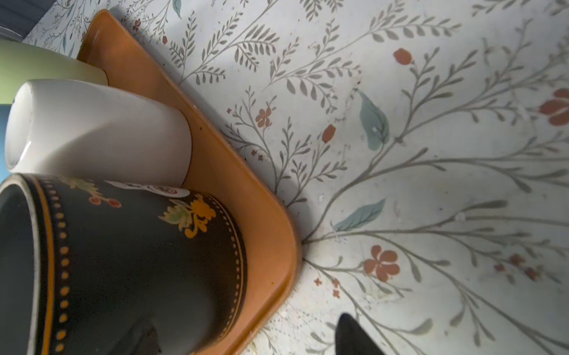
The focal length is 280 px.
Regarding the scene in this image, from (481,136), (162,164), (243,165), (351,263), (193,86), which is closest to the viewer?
(481,136)

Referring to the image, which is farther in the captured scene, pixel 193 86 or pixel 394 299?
pixel 193 86

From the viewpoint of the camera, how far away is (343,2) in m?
0.17

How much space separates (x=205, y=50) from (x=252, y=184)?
0.12m

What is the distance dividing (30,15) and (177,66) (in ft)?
1.88

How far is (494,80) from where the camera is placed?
5.17 inches

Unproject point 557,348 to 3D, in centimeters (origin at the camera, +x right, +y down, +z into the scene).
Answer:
(9.4, 5.6, 11.6)

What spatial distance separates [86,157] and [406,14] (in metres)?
0.19

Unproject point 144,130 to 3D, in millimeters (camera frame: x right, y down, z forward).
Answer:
(-99, -31, 186)

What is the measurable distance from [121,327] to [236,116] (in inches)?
5.51

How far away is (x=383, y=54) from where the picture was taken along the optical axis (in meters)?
0.15

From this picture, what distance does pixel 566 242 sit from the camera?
0.12 m

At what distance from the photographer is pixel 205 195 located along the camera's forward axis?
19.1 cm

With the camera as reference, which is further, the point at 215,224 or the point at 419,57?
the point at 215,224

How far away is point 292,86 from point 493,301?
137 millimetres

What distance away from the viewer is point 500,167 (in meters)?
0.13

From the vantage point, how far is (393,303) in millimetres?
140

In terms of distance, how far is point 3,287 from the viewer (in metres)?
0.12

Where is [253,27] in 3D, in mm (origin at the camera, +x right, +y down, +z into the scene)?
(-23, -103, 202)

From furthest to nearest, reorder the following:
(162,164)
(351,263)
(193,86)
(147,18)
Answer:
(147,18)
(193,86)
(162,164)
(351,263)

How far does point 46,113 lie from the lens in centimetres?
14.3

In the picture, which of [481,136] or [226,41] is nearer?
[481,136]

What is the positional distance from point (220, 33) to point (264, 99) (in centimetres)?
7.5
